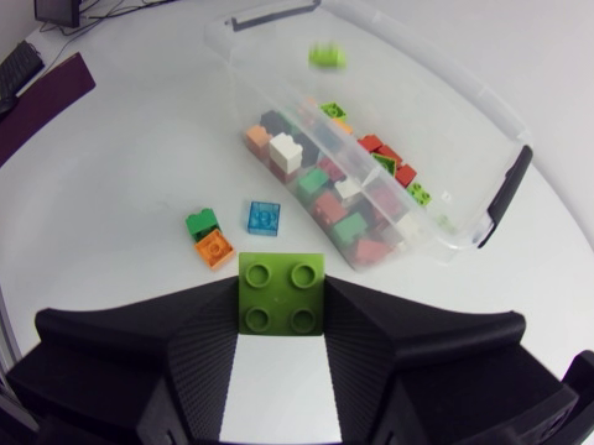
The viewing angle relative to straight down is 24 deg.
